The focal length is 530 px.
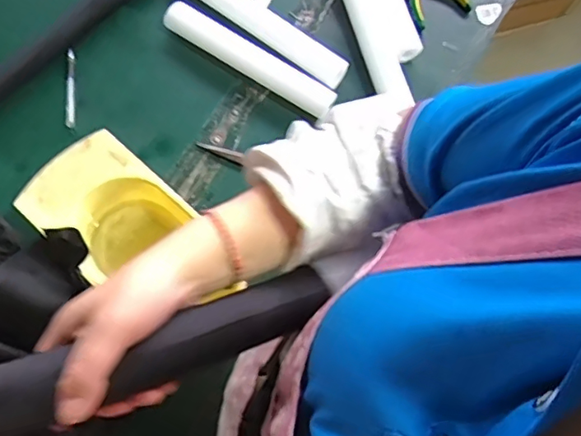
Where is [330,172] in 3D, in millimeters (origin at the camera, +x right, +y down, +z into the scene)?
(28, -32, 371)

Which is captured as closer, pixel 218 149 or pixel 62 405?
pixel 62 405

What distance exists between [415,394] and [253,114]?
2.064ft

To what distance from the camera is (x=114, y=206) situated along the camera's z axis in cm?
70.5

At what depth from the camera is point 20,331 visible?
0.612 meters

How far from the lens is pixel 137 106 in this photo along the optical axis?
79.9 centimetres

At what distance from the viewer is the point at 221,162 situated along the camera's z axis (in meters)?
0.781

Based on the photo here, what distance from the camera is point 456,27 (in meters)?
0.879

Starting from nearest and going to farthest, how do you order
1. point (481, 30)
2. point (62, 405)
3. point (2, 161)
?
point (62, 405), point (2, 161), point (481, 30)

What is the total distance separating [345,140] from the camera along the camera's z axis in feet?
1.284

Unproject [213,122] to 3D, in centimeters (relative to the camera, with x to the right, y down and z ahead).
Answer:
(-11.6, -14.3, 80.6)

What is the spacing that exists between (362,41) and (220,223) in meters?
0.579

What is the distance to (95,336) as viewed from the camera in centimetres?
31.8

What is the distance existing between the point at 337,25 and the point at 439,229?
66.4cm

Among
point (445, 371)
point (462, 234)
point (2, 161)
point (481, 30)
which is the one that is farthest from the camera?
point (481, 30)

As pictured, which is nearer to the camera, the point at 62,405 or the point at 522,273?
the point at 522,273

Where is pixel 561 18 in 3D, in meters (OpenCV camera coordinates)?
(1.009, -0.742, 2.008)

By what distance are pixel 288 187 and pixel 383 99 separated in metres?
0.111

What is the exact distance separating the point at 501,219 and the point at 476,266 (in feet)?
0.085

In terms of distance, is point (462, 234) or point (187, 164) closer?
point (462, 234)

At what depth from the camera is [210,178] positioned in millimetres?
771

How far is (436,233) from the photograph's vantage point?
284 millimetres

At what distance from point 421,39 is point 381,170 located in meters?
0.538
